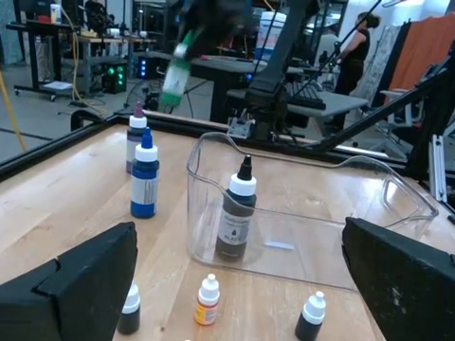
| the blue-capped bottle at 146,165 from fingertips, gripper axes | Left 8.7 cm, down 6.2 cm, forward 25.5 cm. |
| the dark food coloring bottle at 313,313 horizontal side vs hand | Right. |
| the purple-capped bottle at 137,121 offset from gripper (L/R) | Left 12.3 cm. |
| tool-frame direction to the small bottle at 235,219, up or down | Down. |
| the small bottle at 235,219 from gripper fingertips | 21.2 cm. |
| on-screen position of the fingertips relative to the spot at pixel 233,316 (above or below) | Above. |
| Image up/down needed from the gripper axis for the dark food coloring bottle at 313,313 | Down. |
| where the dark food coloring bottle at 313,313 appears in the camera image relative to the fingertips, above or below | Below. |
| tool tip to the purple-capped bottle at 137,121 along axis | 38.1 cm. |
